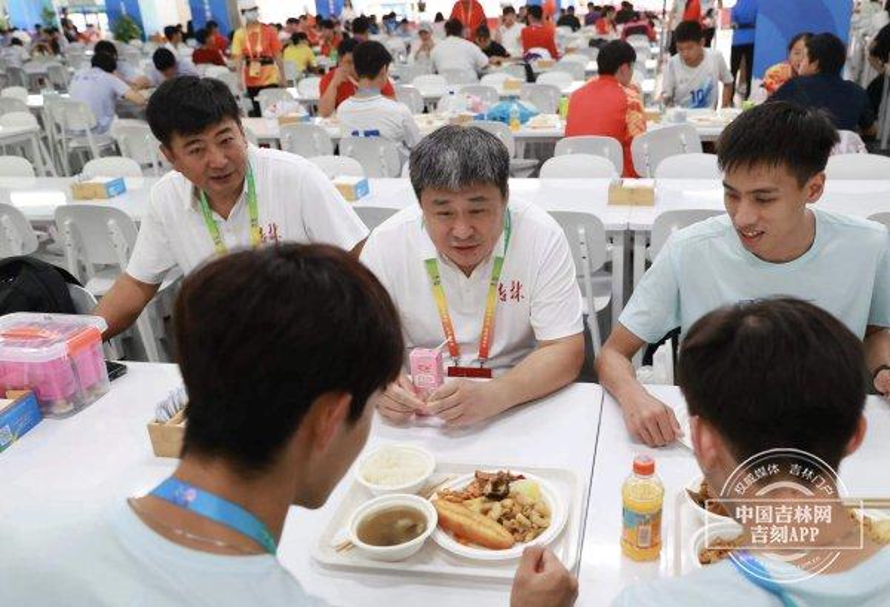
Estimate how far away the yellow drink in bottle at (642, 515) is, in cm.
120.7
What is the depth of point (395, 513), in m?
1.32
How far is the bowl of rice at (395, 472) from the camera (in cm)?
150.1
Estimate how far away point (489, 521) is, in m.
1.34
